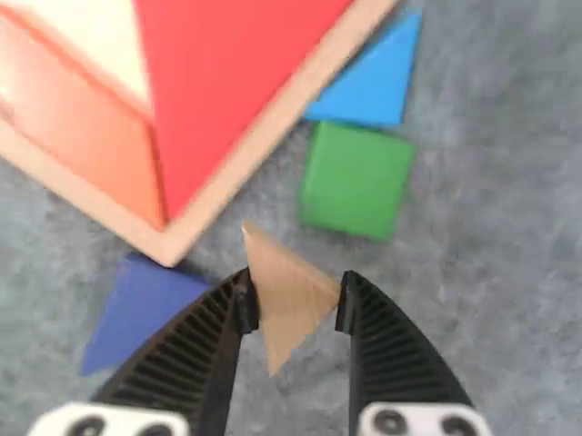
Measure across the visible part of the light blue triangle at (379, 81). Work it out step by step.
True span ≈ 2.4 cm
Edges: (356, 58), (404, 106)
Span in pixels = √((404 - 356)² + (106 - 58)²) = 68 px
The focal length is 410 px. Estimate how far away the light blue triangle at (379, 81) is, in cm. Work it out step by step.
Depth = focal length · true span / span in pixels = 410 · 2.4 / 68 = 14.5 cm
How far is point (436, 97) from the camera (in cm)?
15.5
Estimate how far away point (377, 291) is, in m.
0.114
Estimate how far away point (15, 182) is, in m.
0.137
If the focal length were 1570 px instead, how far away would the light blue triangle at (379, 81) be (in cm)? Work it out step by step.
Depth = focal length · true span / span in pixels = 1570 · 2.4 / 68 = 55.4 cm
